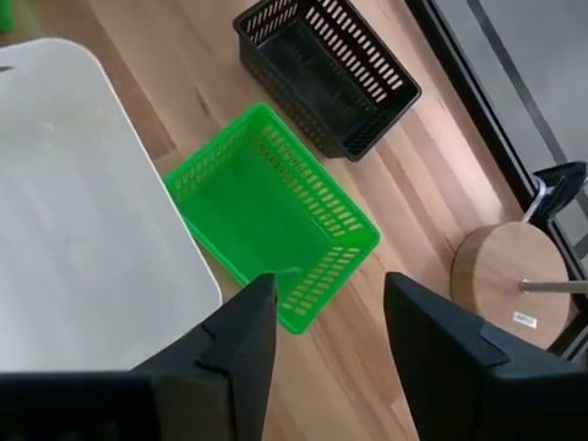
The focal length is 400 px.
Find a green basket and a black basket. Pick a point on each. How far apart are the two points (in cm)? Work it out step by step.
Green basket: pixel (265, 214), depth ≈ 36.3 cm
Black basket: pixel (326, 74), depth ≈ 40.9 cm
Offset across the image ≈ 15.8 cm
Depth offset = 40.9 − 36.3 = 4.6 cm
Total distance = √(offset across the image² + depth offset²) = √(15.8² + 4.6²) = 16.5 cm
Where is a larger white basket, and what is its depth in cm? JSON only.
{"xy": [33, 210], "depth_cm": 29.9}
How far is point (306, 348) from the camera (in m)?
0.361
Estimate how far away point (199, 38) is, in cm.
36.7
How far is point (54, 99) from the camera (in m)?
0.285
